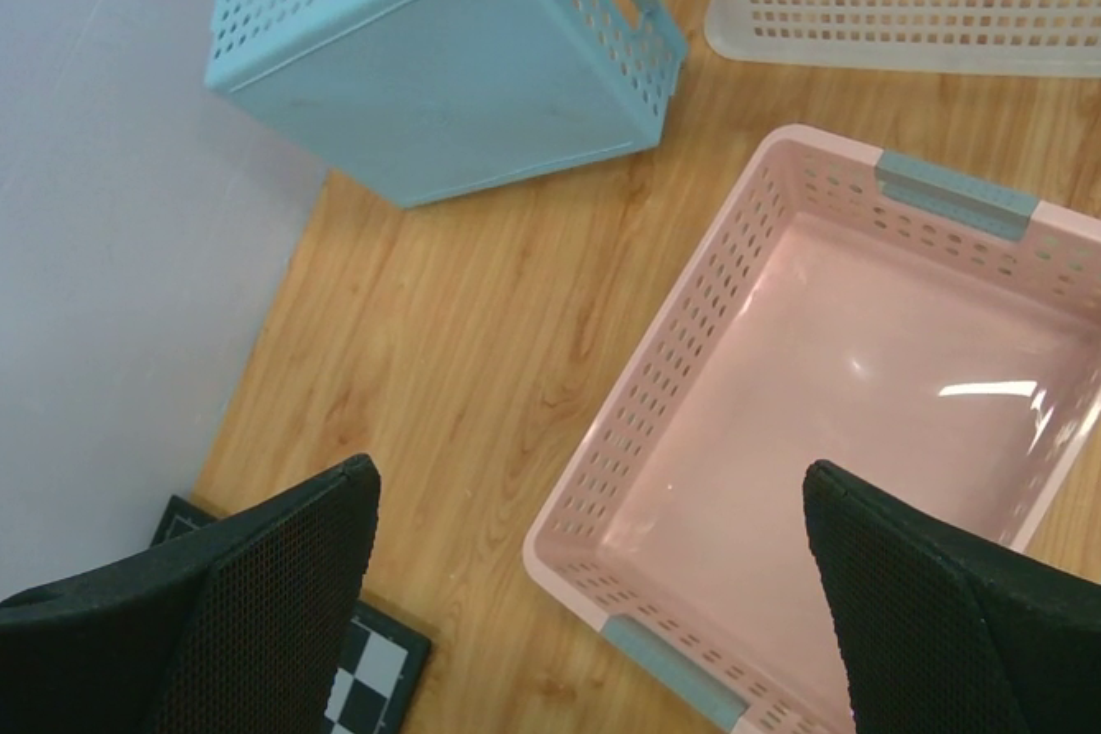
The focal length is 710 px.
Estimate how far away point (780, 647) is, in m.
0.417
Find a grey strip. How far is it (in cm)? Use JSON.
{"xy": [716, 701], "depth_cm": 34.3}
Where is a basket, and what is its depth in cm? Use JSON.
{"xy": [905, 315], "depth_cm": 43.4}
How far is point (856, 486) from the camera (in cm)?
12.4
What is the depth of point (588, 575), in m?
0.418
